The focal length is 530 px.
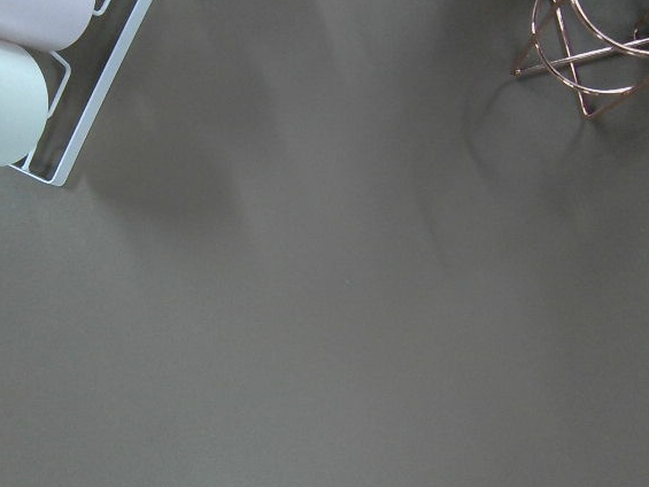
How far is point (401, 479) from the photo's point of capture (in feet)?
1.217

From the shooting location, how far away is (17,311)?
403 mm

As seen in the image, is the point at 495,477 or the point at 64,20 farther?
the point at 495,477

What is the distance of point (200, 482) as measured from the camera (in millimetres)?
383

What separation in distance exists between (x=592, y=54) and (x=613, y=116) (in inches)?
1.81

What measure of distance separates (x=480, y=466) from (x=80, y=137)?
376mm

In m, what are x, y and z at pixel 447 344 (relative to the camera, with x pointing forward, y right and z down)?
(0.374, 0.086, 0.071)

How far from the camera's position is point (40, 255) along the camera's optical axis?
404 mm

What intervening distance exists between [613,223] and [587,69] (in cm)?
11.1

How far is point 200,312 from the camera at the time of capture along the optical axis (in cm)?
39.1

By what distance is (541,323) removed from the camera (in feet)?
1.213

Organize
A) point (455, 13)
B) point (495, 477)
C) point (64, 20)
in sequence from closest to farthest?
point (64, 20) → point (495, 477) → point (455, 13)

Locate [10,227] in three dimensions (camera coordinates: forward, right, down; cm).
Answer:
(40.8, -23.9, -1.2)

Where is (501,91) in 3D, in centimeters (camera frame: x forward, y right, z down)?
(38.3, 12.6, -10.9)

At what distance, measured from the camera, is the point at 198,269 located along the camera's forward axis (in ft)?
1.290

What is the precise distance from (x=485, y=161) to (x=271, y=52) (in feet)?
0.575

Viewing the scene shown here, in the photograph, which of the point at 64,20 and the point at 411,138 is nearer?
the point at 64,20

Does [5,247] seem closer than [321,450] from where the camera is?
No

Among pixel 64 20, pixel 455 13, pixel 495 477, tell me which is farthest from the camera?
pixel 455 13

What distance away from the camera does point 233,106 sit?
1.308 feet

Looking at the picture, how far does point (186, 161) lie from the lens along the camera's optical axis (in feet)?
1.310

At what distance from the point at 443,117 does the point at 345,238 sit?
11.2 cm

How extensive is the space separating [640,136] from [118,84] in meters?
0.380
